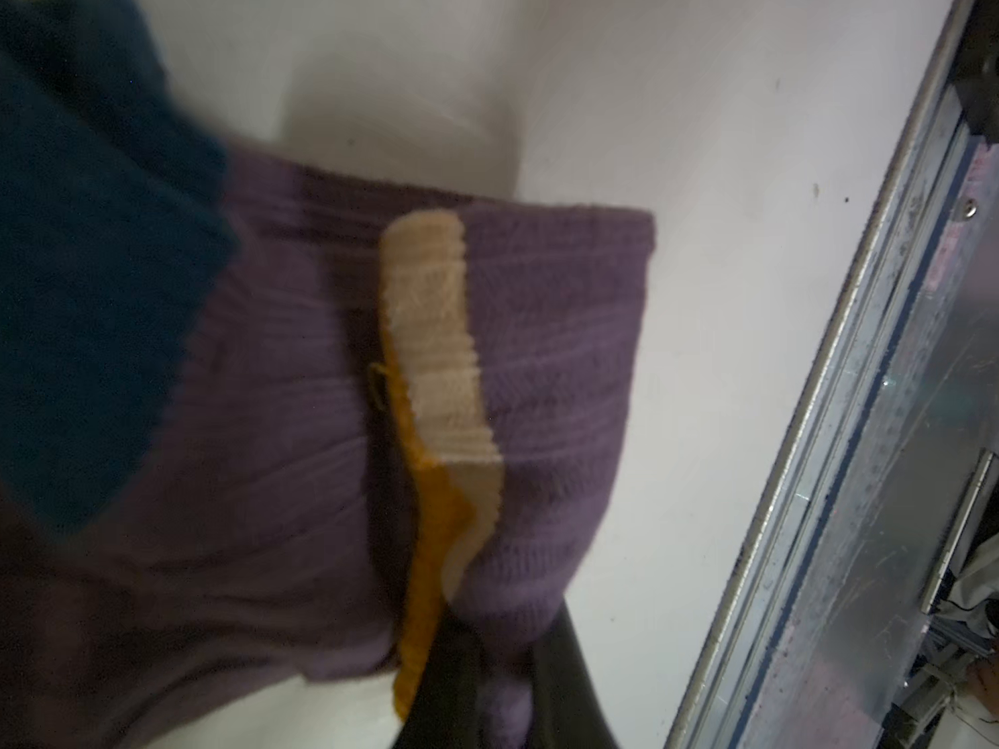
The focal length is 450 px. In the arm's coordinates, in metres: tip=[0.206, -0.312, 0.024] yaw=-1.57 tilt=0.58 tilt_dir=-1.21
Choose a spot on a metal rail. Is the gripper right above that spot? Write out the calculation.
Metal rail: pixel (814, 443)
Going straight down, the gripper lands at: (470, 563)
Gap right in the picture ~ 0.179 m
Gap up in the picture ~ -0.021 m (as if seen from straight overhead; perspective puts the point's pixel above the landing spot)
Picture right, in the arm's axes = (cos(yaw), sin(yaw)) = (cos(-1.57), sin(-1.57)) = (0.001, -1.000)
Picture up, in the arm's axes = (-sin(yaw), cos(yaw)) = (1.000, 0.001)
Move = gap right * picture right + gap up * picture up = 0.179 * (0.001, -1.000) + (-0.021) * (1.000, 0.001) = (-0.021, -0.179) m
Goal = tip + move = (0.206, -0.312) + (-0.021, -0.179) = (0.185, -0.491) m
Distance to move = sqrt((-0.021)**2 + (-0.179)**2) = 0.180 m
Lined up (within 0.02 m)? 0.180 >= 0.02, so no
